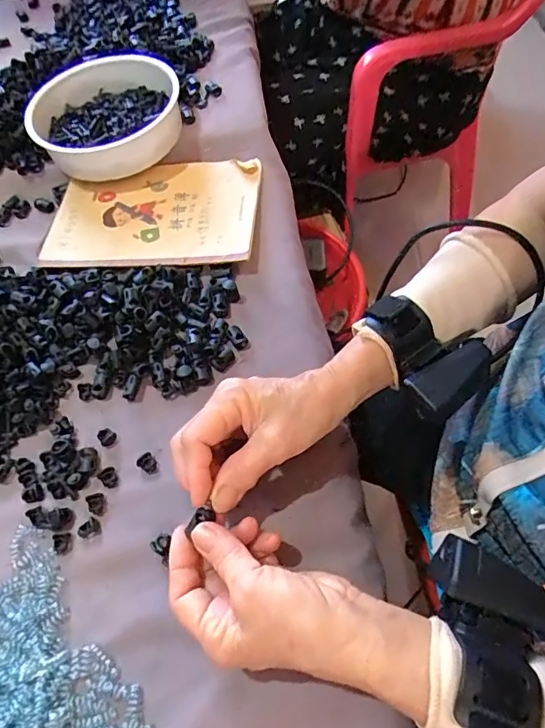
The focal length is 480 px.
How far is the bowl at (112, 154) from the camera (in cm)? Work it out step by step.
Opposite edges: (24, 119), (182, 120)
Physical size ≈ 17.4 cm
Size in the image = sqrt((182 - 24)^2 + (120 - 119)^2) = 158 px
Distance = focal length * physical size / size in the image = 480 * 17.4 / 158 = 52.9 cm
